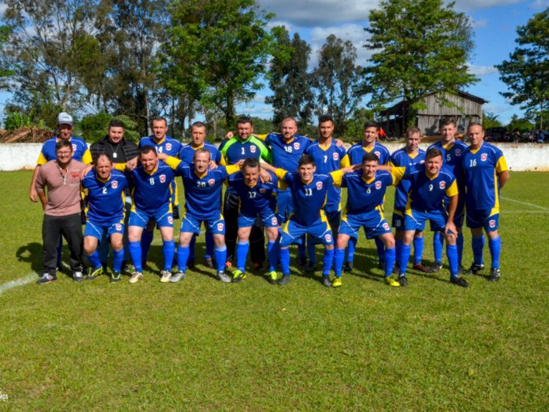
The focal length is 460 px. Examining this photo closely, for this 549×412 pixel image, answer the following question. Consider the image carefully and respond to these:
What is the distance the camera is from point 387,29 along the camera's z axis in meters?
32.2

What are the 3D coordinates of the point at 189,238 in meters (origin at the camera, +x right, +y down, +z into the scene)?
(-1.02, 0.40, 5.53)

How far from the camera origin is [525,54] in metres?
31.7

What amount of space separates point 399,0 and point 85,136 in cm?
2358

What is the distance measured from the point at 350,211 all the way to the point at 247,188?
1272 millimetres

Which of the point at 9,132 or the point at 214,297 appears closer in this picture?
the point at 214,297

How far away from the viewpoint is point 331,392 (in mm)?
3083

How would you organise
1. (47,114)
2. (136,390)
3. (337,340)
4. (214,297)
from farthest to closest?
(47,114), (214,297), (337,340), (136,390)

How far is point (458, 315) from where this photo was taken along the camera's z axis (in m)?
4.40

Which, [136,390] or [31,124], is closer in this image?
[136,390]

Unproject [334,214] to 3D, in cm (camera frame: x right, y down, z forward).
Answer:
(80, 12, 606)

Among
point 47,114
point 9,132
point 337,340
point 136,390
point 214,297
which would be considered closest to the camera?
point 136,390

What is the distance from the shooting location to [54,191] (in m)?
5.35

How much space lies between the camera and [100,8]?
38889 mm

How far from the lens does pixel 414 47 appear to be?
3164 centimetres

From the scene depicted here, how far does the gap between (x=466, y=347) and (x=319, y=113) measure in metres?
41.3

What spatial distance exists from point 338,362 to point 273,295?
1561 millimetres

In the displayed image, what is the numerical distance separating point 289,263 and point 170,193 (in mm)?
1786

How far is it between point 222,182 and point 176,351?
242 cm

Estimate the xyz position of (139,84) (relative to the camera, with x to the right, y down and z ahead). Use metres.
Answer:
(-12.67, -11.38, 43.02)

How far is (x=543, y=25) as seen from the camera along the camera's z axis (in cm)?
3061

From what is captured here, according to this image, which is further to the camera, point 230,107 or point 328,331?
point 230,107

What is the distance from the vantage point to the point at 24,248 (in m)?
6.92
